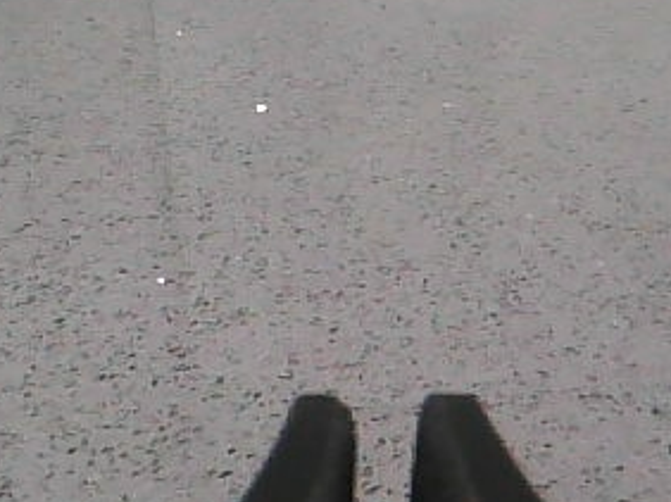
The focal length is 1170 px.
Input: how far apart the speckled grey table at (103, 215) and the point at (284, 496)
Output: About 29.2 cm.
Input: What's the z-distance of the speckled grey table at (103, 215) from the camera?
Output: About 37.5 cm.
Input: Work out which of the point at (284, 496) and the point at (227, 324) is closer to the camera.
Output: The point at (284, 496).
